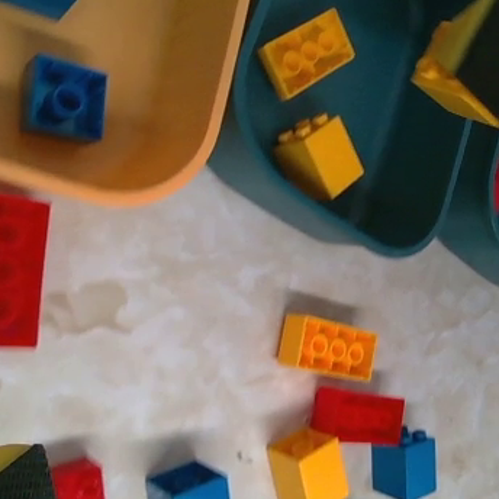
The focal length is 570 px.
Q: Across the image, toward the yellow lego @ 314,50, which way does the blue lego @ 189,496 need to go? Left or right?
A: right
Q: In which horizontal direction in the image should the gripper be moved to line up with the blue brick @ 401,467?
A: right
Q: Toward the yellow lego @ 314,50 in the image: is the blue brick @ 401,467 moved up or down?
A: up
Q: So the gripper's too close to the blue lego @ 189,496 — which way should it move in the image, up or down?
A: up
